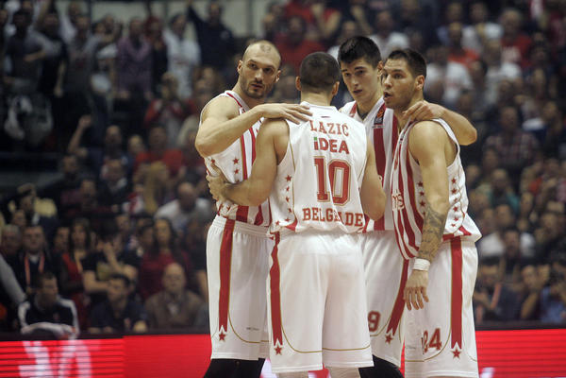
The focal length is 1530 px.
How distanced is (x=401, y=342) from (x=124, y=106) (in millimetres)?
13826

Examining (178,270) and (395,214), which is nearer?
(395,214)

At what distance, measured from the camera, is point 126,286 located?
1720 cm

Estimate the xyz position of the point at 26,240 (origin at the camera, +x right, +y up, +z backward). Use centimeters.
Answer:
(-293, -59, -1752)

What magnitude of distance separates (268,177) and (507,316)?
379 inches

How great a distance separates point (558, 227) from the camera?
19.6 m

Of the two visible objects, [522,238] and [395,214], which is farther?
[522,238]

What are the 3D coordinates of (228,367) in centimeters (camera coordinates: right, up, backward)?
(-33, -109, -937)

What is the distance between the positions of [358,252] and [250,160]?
1211 millimetres

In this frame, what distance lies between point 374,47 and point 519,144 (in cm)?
1196

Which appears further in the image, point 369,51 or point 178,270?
point 178,270

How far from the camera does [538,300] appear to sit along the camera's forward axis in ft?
58.6

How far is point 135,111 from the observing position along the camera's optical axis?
23.1 metres

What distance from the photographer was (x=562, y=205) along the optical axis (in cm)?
2020

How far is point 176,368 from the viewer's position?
463 inches

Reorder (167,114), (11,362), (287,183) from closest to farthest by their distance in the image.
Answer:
(287,183) → (11,362) → (167,114)

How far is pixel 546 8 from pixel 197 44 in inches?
234

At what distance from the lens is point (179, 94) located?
78.0 ft

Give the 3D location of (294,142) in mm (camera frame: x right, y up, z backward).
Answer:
(67, 266, -8711)

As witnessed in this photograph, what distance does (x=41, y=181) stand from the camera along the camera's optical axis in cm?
2159

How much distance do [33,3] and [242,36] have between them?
480cm

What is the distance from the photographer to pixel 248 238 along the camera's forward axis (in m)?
9.68

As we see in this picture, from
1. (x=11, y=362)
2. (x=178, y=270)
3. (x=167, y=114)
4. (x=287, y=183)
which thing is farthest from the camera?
(x=167, y=114)
